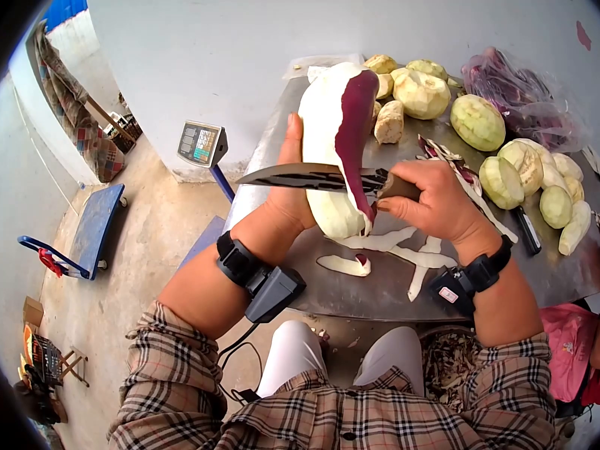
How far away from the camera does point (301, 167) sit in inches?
7.41

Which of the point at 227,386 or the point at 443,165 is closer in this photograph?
the point at 443,165

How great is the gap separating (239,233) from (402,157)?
0.32 metres

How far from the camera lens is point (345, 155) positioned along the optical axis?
199 mm

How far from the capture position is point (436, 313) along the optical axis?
23.9 cm

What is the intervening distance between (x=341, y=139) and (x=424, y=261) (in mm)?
196

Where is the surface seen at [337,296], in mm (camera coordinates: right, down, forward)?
(45, 87, 268)

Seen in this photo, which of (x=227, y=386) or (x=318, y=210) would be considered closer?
(x=318, y=210)

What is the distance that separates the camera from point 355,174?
20.3 cm

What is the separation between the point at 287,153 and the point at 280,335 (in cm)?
52.0

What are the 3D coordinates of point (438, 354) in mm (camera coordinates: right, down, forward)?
(559, 542, 710)

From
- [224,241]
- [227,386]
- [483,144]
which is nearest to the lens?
[224,241]

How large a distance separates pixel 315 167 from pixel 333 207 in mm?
40

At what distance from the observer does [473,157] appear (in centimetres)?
36.9

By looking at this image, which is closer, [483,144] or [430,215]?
[430,215]

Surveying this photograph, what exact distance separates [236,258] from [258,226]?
1.58 inches

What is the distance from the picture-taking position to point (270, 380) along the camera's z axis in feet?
1.56

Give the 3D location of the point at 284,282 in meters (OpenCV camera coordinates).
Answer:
(-0.016, 0.056, 0.220)

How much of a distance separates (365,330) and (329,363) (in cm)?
22.6

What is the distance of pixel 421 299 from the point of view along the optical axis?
0.827 ft

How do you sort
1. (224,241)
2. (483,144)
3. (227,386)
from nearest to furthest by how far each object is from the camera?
(224,241)
(483,144)
(227,386)

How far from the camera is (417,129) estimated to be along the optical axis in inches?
16.40

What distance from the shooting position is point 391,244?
291mm
